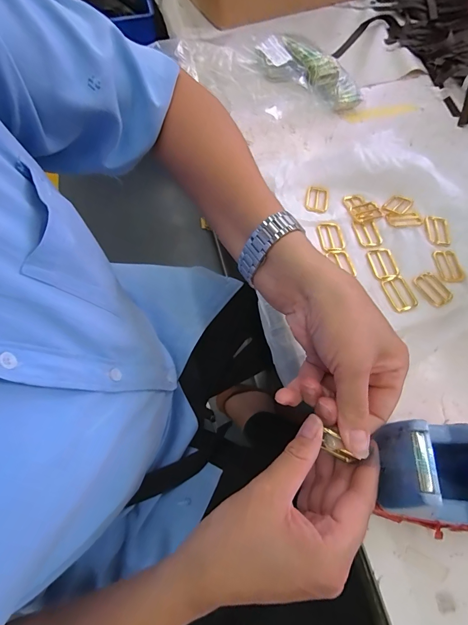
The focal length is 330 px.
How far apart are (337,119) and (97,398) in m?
0.586

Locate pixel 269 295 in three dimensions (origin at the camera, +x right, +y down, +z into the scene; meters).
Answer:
(0.030, -0.014, 0.274)

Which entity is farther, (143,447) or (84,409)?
(143,447)

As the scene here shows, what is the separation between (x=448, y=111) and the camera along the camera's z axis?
1.868 feet

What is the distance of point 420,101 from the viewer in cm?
58.8

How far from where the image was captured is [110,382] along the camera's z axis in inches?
10.59

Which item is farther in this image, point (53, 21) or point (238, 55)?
point (238, 55)

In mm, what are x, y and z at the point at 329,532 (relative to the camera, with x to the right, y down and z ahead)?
(61, 140, 210)

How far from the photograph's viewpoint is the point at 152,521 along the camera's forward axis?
335 millimetres

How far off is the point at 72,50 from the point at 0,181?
0.359 ft

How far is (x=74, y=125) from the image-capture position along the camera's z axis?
0.254m

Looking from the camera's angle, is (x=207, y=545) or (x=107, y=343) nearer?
(x=207, y=545)

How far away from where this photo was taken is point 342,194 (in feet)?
1.554

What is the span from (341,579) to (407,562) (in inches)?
4.91

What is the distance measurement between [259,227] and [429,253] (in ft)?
0.900

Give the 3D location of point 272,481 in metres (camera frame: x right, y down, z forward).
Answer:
(0.027, 0.119, 0.231)

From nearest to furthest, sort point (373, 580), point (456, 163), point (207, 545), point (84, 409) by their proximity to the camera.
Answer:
point (207, 545)
point (84, 409)
point (373, 580)
point (456, 163)

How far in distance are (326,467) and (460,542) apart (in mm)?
133

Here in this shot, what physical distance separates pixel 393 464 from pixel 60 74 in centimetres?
37.1

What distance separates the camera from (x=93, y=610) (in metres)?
0.246

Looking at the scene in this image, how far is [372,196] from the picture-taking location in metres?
0.467

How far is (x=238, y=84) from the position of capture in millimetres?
566

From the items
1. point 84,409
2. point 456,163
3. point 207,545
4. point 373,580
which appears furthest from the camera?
point 456,163
